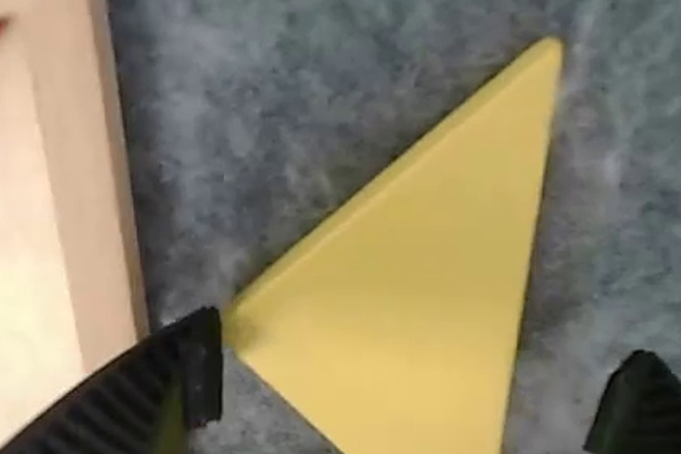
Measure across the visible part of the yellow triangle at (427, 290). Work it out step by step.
Physical size: about 4.0 cm
Edges: (270, 266), (523, 306)
Apparent size = sqrt((523 - 270)^2 + (306 - 266)^2) = 256 px
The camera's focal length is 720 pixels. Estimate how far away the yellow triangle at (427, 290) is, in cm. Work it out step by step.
Depth = focal length * physical size / apparent size = 720 * 4.0 / 256 = 11.2 cm
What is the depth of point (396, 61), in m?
0.109
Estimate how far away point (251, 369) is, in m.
0.132
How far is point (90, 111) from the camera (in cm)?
10.3
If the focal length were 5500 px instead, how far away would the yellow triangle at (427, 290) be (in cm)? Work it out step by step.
Depth = focal length * physical size / apparent size = 5500 * 4.0 / 256 = 85.9 cm
